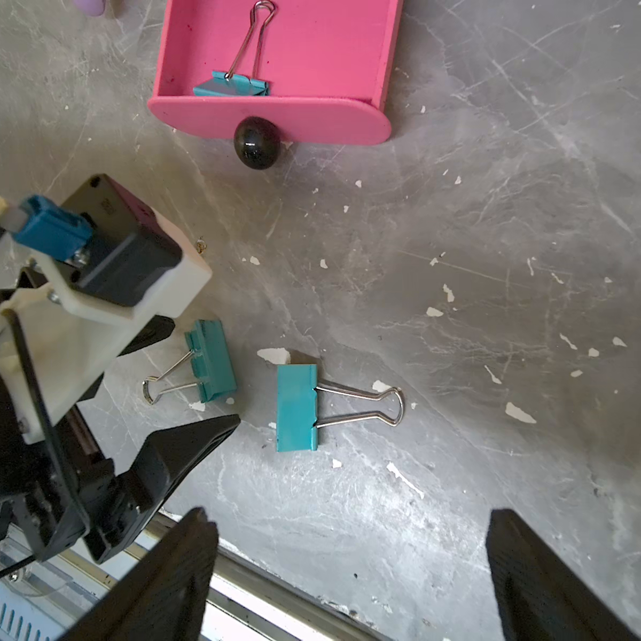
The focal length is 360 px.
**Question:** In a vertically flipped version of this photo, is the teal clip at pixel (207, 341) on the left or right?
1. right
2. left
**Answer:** 2

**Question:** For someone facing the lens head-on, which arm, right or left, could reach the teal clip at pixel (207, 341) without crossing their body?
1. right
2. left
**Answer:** 1

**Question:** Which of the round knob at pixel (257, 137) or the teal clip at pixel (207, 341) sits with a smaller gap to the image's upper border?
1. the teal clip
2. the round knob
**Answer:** 2

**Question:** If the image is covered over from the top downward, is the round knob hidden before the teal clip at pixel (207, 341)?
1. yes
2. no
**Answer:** 1

